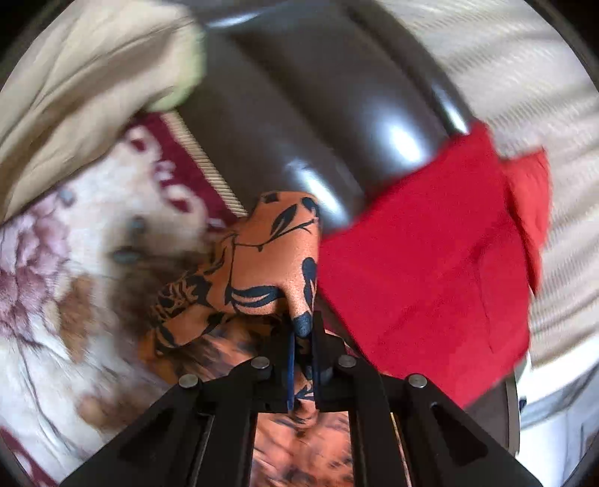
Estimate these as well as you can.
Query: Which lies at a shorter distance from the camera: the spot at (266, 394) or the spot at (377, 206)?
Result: It looks like the spot at (266, 394) is nearer.
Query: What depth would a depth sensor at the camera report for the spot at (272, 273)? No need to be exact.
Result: That's 0.10 metres.
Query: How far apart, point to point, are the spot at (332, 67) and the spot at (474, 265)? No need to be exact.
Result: About 0.46 metres.
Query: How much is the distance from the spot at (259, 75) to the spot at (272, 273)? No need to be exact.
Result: Just about 0.33 metres.
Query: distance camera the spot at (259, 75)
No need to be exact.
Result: It's roughly 0.26 metres from the lens.
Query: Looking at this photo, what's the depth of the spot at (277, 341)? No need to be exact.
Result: 0.09 metres.
